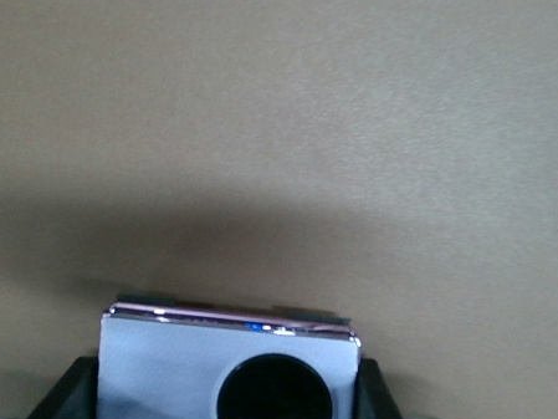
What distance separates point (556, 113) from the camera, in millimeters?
150 millimeters
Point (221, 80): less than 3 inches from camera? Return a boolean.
false
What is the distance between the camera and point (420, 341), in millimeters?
154 millimeters
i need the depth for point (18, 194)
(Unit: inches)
6.1 inches
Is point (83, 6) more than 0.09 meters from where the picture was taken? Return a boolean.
true
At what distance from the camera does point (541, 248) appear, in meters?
0.152 meters
